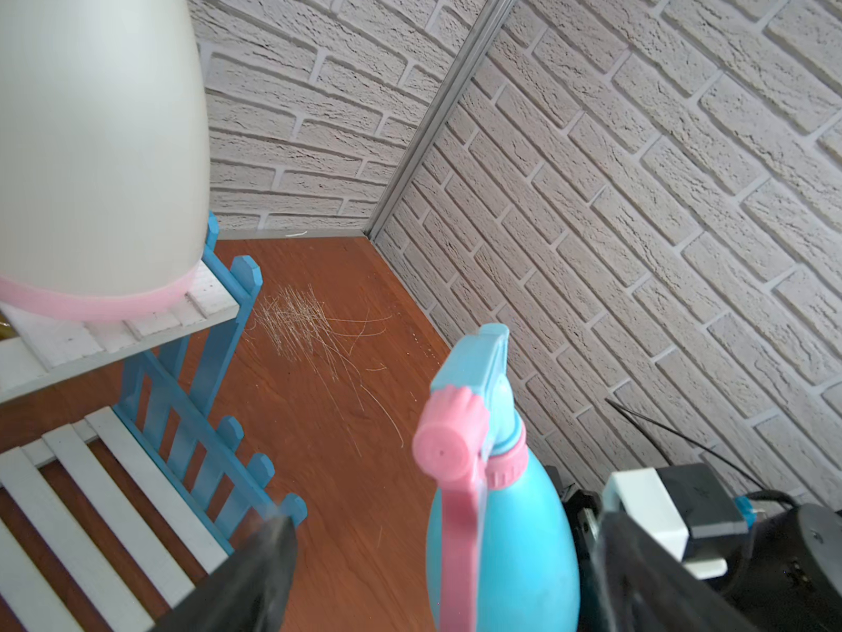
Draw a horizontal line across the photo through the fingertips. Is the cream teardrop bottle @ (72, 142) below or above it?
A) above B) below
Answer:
A
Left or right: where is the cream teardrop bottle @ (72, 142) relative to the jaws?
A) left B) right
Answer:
A
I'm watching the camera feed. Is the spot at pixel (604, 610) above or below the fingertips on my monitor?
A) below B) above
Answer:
A
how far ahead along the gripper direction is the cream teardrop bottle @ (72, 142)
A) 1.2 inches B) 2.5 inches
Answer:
B
